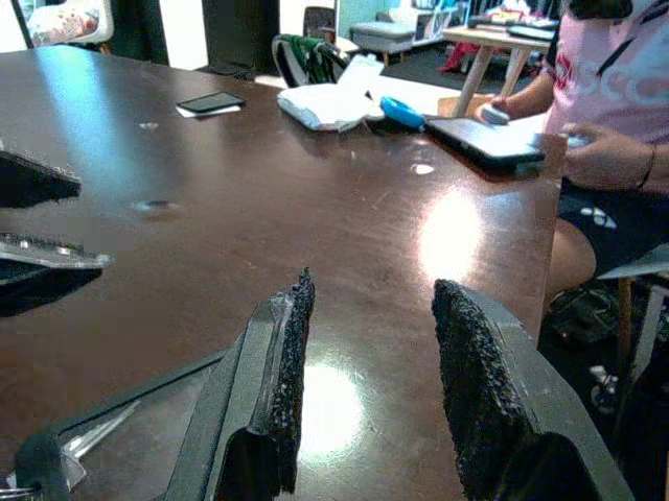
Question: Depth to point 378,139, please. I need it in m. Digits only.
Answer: 0.570

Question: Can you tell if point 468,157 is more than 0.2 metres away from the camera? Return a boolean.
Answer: true

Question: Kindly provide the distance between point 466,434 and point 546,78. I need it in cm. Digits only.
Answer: 105.1

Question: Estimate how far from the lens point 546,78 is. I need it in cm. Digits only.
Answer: 94.4

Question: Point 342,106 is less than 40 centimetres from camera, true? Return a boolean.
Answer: false

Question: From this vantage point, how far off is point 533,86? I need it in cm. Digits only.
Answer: 95.6

